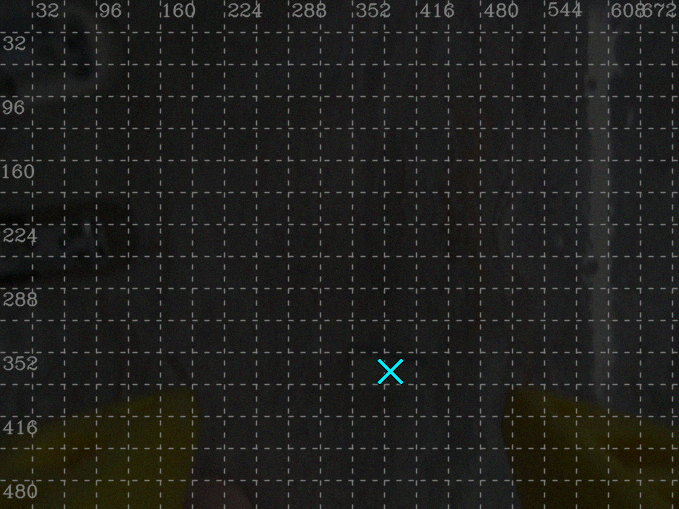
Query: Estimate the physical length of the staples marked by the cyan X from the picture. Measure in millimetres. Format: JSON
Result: {"estimate_mm": 28}
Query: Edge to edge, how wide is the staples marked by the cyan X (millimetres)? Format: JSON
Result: {"estimate_mm": 14}
